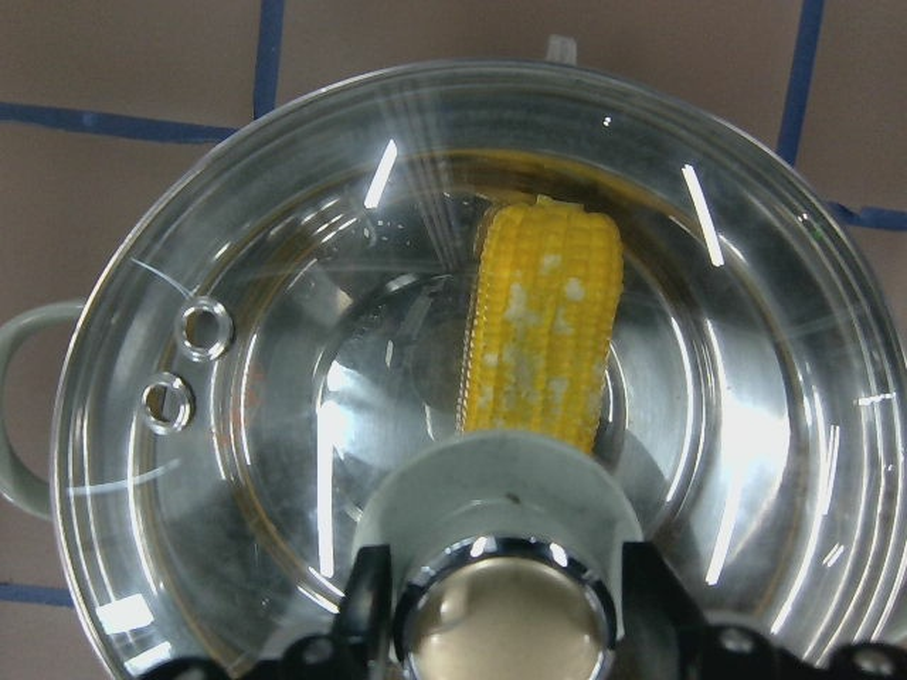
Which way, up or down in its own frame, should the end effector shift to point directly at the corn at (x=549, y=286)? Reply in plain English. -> In the gripper's frame, the vertical direction toward the corn at (x=549, y=286) is up.
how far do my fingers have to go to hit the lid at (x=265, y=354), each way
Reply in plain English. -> 0.085 m left, 0.045 m up and 0.093 m forward, gripper frame.
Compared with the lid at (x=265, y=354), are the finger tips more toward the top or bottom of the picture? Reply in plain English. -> The finger tips are closer to the bottom edge than the lid at (x=265, y=354).
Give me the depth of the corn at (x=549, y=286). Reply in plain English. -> Depth: 0.219 m.
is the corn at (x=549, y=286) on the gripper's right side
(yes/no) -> Yes.
